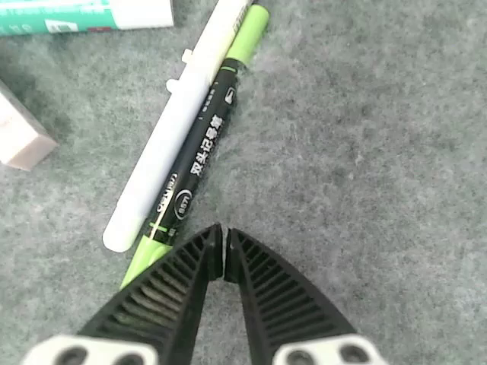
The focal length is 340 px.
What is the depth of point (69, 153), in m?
0.134
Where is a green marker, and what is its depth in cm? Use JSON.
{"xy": [170, 211], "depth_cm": 12.6}
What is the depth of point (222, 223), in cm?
13.4
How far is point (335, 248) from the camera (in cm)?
13.7
